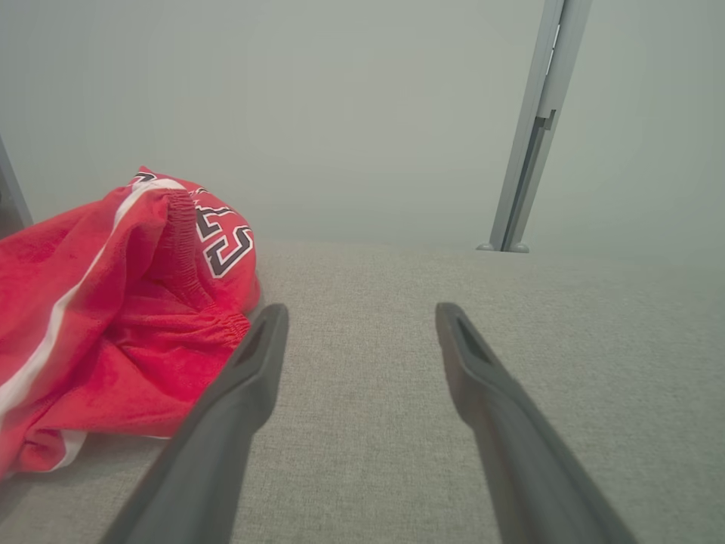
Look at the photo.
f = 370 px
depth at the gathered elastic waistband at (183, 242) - 242 millimeters
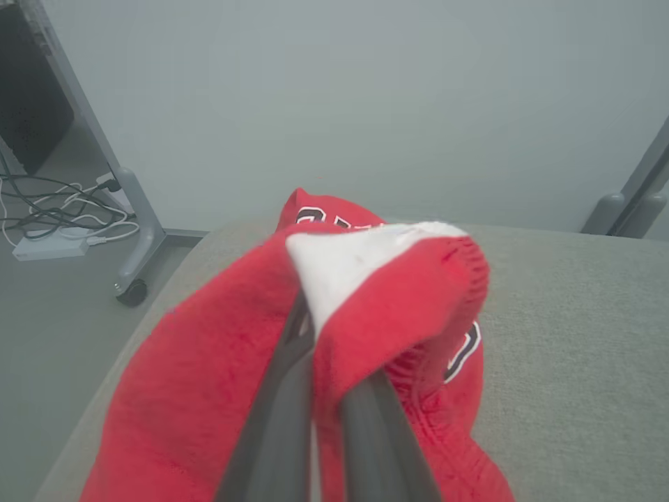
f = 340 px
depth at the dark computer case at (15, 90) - 1179 millimeters
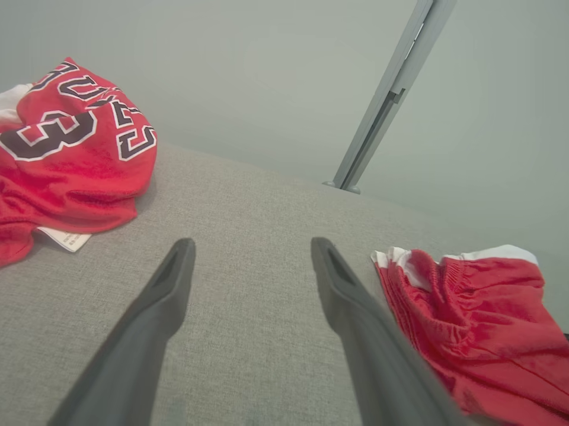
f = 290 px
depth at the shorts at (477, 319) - 237 millimeters
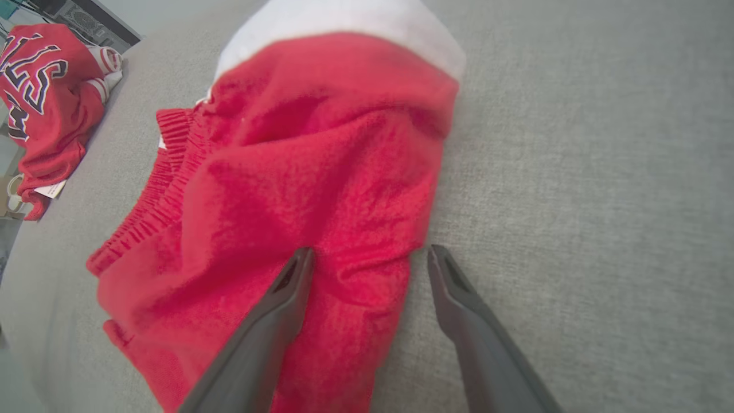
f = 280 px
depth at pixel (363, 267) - 103 millimeters
